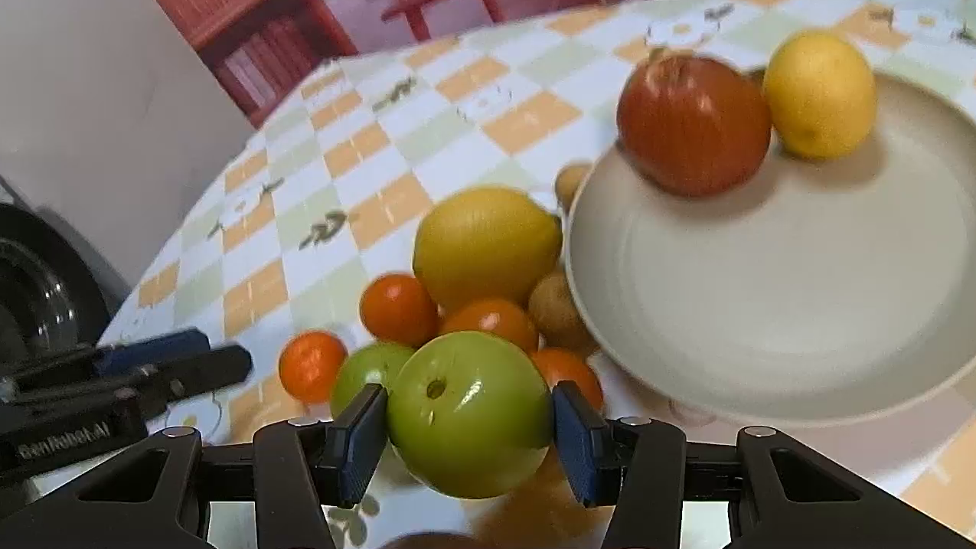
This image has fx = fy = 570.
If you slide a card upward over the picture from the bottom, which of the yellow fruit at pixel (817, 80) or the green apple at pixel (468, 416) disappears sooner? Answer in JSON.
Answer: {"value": "the green apple"}
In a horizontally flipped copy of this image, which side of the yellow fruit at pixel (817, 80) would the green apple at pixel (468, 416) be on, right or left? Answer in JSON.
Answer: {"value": "right"}
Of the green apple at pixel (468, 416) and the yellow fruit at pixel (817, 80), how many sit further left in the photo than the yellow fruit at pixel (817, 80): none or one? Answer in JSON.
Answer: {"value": "one"}
